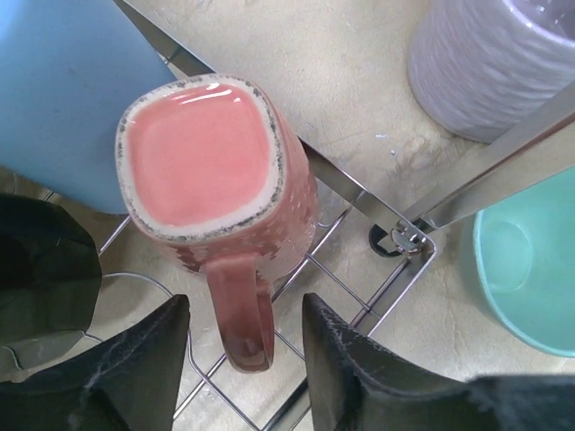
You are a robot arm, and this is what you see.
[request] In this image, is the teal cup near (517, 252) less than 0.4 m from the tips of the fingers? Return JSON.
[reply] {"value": true}
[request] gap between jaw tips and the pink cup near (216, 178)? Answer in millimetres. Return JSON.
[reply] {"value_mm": 68}
